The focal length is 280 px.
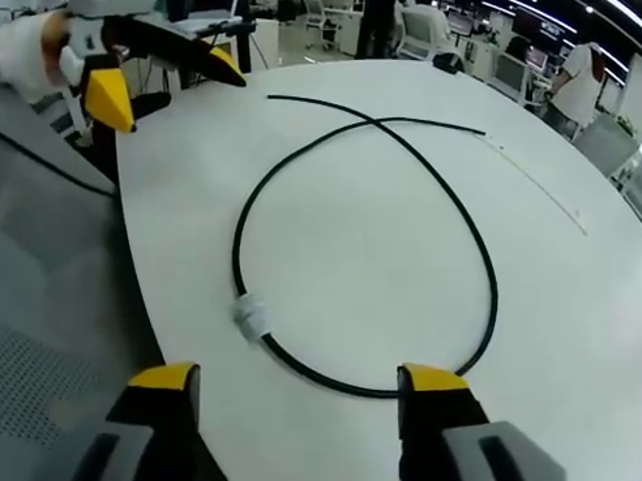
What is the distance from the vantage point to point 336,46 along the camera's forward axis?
3542 millimetres

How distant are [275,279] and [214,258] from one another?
0.058 metres

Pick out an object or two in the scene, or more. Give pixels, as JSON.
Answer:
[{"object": "small white cable gland", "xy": [248, 316]}]

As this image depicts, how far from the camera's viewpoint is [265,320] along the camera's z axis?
0.190m

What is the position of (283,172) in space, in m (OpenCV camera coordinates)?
(-0.042, -0.078, 0.306)

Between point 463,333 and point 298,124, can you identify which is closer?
point 463,333

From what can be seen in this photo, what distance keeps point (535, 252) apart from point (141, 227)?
45.3 centimetres

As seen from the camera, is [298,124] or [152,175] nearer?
[152,175]

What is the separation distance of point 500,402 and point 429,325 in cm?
9.6

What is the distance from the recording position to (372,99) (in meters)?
0.478

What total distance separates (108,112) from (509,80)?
2.451 meters

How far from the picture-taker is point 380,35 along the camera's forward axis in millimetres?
2618

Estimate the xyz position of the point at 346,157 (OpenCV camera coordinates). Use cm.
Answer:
(3.3, -10.6, 33.7)

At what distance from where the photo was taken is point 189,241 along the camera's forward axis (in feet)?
0.769

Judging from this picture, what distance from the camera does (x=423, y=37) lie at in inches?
74.97

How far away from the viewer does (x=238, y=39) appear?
55.0cm

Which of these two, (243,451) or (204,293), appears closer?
(243,451)

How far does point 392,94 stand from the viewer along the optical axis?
0.513 metres
